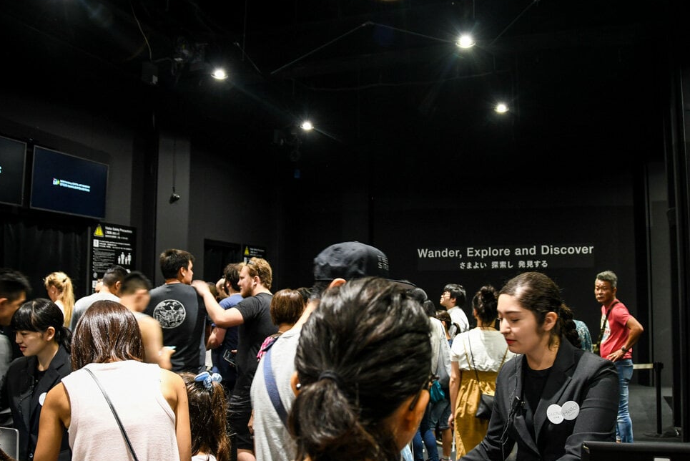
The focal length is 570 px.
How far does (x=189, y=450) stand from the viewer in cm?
198

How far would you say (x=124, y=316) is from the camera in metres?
1.94

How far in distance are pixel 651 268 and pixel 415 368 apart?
8.65 m

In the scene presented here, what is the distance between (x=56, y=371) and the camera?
2572 mm

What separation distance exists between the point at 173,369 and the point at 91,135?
11.8 ft

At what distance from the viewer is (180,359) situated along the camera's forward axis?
423 cm

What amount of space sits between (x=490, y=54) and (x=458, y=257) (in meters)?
3.41

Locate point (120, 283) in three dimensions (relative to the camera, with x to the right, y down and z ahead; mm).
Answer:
(-1588, 375, 4140)

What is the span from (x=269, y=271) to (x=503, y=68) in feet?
16.4

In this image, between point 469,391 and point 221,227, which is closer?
point 469,391

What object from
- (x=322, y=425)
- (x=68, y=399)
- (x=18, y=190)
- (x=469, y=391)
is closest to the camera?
(x=322, y=425)

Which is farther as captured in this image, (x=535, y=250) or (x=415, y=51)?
(x=535, y=250)

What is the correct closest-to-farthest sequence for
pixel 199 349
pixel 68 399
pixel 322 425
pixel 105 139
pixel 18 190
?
1. pixel 322 425
2. pixel 68 399
3. pixel 199 349
4. pixel 18 190
5. pixel 105 139

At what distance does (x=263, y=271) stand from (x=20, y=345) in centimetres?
166

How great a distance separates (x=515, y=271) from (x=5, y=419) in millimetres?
7450

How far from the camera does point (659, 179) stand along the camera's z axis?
833 cm

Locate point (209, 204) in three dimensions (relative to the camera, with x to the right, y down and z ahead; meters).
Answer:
(-1.99, -0.38, 8.55)

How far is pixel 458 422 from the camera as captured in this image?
3.55 m

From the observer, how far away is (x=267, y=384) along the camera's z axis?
1515 mm

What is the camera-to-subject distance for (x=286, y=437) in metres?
1.49

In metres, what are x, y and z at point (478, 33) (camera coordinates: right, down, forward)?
(1.39, -2.05, 5.91)

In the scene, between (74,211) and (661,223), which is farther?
(661,223)

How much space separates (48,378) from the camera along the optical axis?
2545 millimetres
